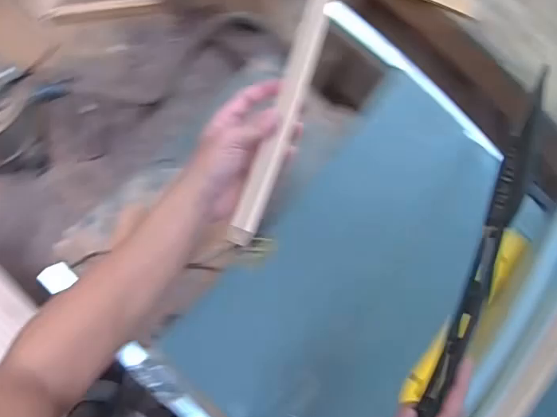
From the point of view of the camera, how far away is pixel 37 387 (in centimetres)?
34.3

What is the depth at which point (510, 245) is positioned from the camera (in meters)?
0.665

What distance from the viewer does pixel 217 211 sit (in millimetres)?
463

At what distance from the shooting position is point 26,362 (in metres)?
0.345

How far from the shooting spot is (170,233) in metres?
0.423

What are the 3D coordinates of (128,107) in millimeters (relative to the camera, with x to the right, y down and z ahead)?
(-503, -348, 1586)

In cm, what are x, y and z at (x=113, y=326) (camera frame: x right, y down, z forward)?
(-13.6, 10.3, 39.3)

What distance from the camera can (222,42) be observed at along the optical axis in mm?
1749

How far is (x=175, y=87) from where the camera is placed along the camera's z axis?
163.6 cm

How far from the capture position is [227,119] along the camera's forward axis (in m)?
0.472

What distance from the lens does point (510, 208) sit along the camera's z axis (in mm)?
393

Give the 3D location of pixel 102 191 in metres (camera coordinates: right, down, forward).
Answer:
(-0.581, -0.056, 1.551)
